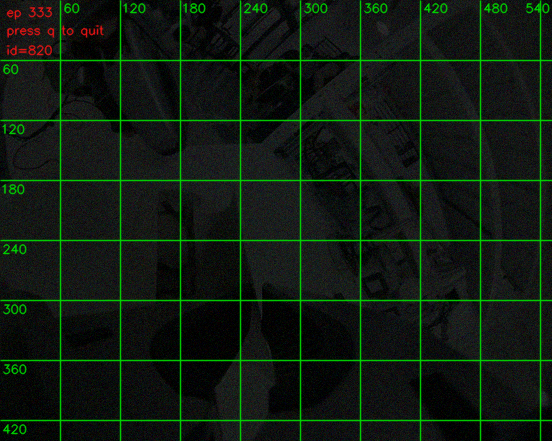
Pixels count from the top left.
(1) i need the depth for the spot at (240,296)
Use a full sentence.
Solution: The distance between the lens and the spot at (240,296) is 9.7 cm.
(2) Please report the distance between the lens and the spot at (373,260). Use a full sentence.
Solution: The spot at (373,260) has a depth from the camera of 85.4 cm.
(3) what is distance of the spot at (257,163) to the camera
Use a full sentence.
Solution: In camera coordinates, the spot at (257,163) has a depth of 35.6 cm.
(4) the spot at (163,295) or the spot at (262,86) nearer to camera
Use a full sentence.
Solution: Out of the spot at (163,295) and the spot at (262,86), closest to the camera is the spot at (163,295).
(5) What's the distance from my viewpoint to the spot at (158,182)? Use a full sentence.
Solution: The z-distance from the camera to the spot at (158,182) is 14.1 cm.
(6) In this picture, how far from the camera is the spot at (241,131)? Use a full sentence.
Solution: Measured from the camera, the spot at (241,131) is 162.2 cm away.
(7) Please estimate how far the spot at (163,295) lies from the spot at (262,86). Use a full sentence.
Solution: The 3D distance between the spot at (163,295) and the spot at (262,86) comes to 344.9 cm.
